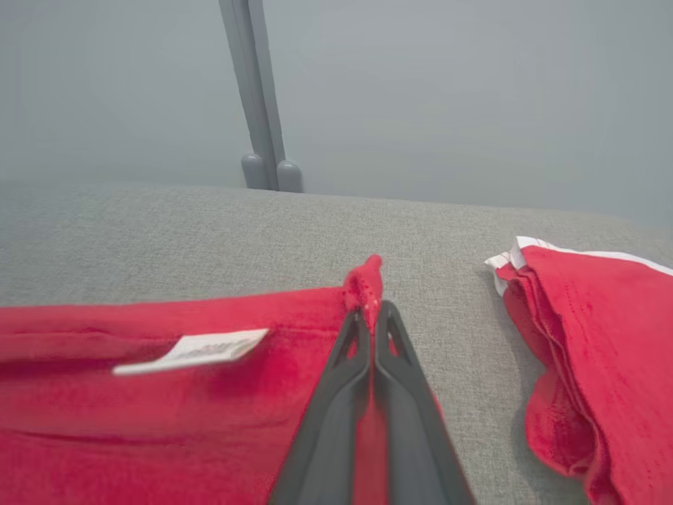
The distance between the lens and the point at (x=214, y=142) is 0.614 m.
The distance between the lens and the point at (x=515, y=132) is 0.489 m.
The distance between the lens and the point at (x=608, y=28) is 0.387 m.
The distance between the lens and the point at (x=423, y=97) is 0.488 m.
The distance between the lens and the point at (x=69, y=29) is 0.530 m.
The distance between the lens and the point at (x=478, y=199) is 0.572 m.
